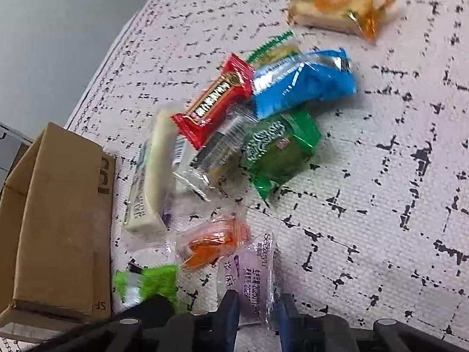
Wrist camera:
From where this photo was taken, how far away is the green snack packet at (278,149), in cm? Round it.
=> about 18 cm
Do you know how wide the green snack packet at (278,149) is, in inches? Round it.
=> about 2 in
